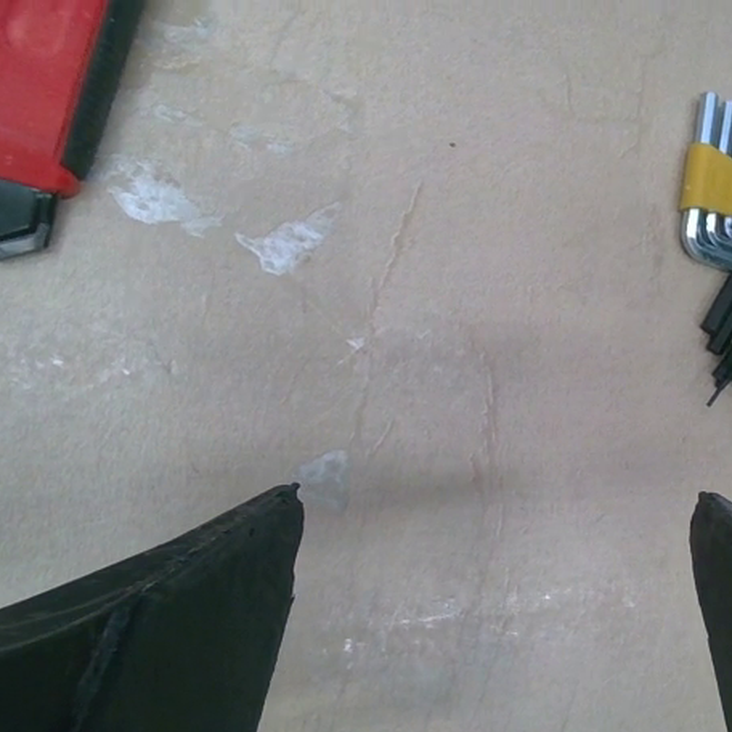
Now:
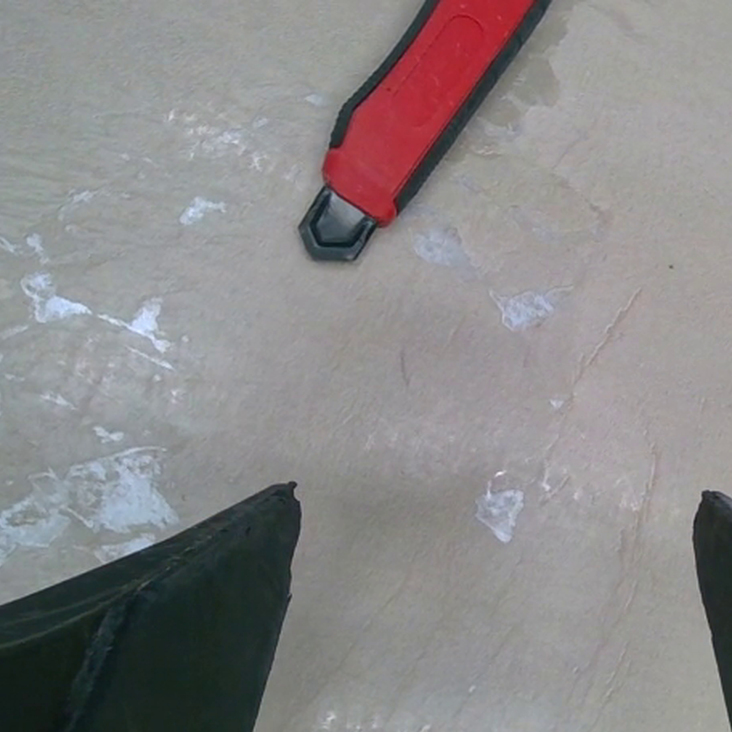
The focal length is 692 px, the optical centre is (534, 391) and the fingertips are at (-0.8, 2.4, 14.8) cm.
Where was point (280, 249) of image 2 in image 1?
out of view
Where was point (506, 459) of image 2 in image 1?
[314, 421]
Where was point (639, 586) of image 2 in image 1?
[507, 509]
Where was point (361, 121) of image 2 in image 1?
out of view
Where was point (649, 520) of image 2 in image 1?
[500, 438]
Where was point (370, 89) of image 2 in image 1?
out of view
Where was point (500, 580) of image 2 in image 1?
[346, 549]
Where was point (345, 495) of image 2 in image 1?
[137, 515]
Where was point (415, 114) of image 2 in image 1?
[42, 38]
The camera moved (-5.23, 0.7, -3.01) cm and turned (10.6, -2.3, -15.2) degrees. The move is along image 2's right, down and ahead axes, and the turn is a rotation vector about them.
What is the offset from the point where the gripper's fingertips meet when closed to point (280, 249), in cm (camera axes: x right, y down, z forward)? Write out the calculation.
Same point in image 1: out of view, so can't triangulate
Estimated depth ≈ 21.5 cm
Right of the camera = (x - centre x) * depth / focal length = (280 - 534) * 21.5 / 692 = -7.9 cm
Down from the camera = (y - centre y) * depth / focal length = (249 - 391) * 21.5 / 692 = -4.4 cm
From the fingertips = (right, down, depth) - fingertips = (-7.9, -4.4, 21.5) - (-0.8, 2.4, 14.8) = (-7.1, -6.8, 6.7) cm
Between the fingers? no
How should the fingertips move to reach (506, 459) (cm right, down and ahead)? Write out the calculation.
Same point in image 1: (314, 421)
Lens distortion: small
Without the rotation = (314, 421) rotated by (-10.6, 2.3, 15.2) degrees = (323, 493)
Disparity in x = 323 - 506 = -183 px
Pixels from centre = 323 - 534 = -211 px
Depth = (focal length * move right - pixels from centre * move ahead) / disparity = (692 * (-5.23) - (-211) * (-3.01)) / (-183) = (-3619.16 - 635.11) / (-183) = -4254.27 / (-183) = 23.2 cm
Right of the camera = (x - centre x) * depth / focal length = (506 - 534) * 23.2 / 692 = -0.9 cm
Down from the camera = (y - centre y) * depth / focal length = (459 - 391) * 23.2 / 692 = 2.3 cm
From the fingertips = (right, down, depth) - fingertips = (-0.9, 2.3, 23.2) - (-0.8, 2.4, 14.8) = (-0.1, -0.1, 8.4) cm
Between the fingers? no
